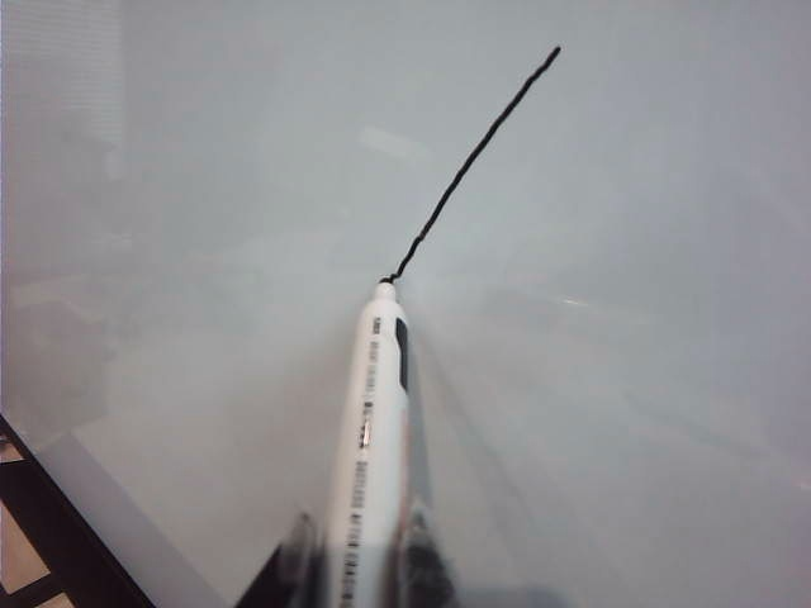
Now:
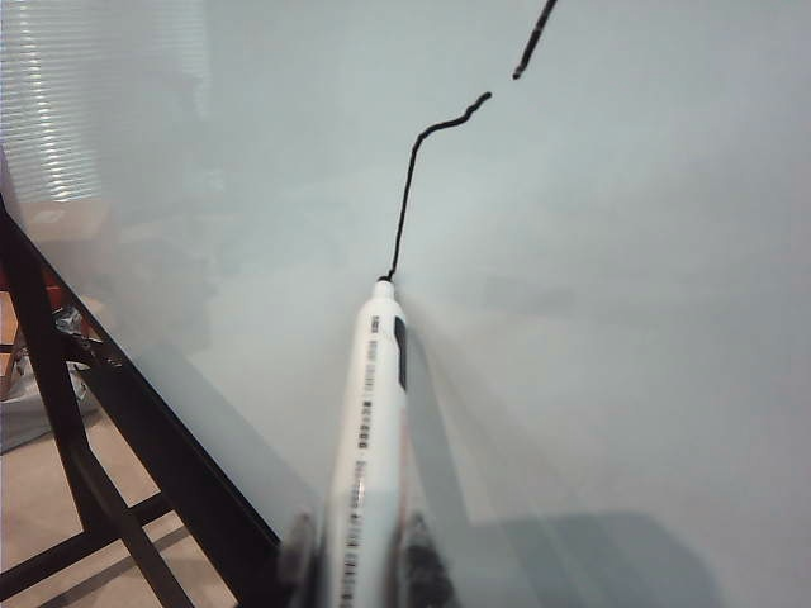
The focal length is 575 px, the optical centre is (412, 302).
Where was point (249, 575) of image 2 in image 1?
out of view
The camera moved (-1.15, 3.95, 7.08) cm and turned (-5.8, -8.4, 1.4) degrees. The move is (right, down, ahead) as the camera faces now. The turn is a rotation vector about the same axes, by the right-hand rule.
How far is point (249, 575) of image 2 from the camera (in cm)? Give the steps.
In image 1: out of view, so can't triangulate
Depth: about 35.8 cm
